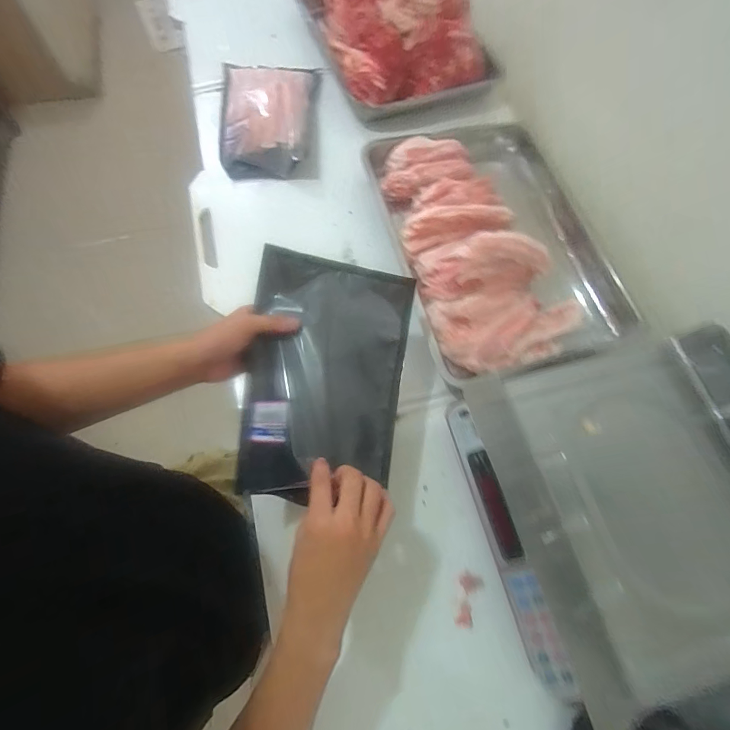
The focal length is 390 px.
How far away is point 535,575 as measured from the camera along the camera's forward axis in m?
0.45

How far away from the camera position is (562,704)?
0.44 m

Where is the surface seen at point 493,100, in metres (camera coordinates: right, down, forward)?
(0.267, -0.548, 0.804)

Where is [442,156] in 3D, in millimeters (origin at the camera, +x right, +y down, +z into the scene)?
(141, -380, 707)

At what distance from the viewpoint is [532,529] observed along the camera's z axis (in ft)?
1.43

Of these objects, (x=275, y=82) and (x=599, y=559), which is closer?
(x=599, y=559)

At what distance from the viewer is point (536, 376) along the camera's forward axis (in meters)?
0.50

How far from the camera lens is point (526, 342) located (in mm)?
590

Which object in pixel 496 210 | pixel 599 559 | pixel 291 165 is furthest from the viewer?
pixel 291 165

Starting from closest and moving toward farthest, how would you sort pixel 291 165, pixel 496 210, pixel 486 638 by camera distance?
pixel 486 638 < pixel 496 210 < pixel 291 165

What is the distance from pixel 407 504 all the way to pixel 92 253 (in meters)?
2.11

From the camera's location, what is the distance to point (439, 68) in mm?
735

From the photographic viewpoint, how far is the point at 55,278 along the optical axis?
1.96 m

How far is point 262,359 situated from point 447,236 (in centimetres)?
37.9

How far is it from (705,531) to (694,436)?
108mm

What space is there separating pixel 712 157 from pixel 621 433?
0.58 meters

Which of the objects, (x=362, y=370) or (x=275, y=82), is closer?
(x=362, y=370)

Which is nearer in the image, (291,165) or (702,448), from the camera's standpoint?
(702,448)

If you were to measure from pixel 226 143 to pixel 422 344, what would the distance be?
54.2cm

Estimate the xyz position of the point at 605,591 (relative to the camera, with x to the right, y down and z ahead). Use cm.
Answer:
(25.5, 23.9, 41.1)

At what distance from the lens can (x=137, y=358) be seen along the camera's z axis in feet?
1.42

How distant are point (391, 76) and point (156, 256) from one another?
168.2 centimetres

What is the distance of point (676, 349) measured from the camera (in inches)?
20.35
